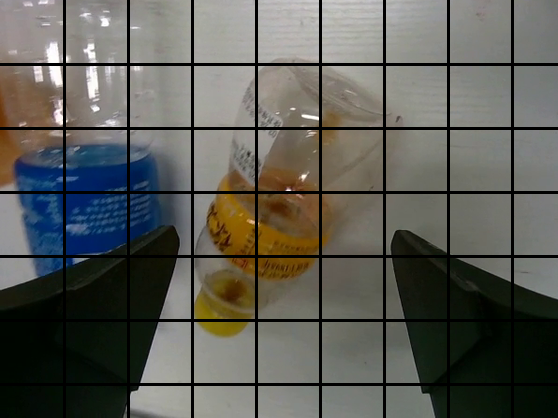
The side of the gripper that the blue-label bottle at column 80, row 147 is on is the left.
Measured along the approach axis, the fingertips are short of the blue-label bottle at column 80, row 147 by 56 millimetres.
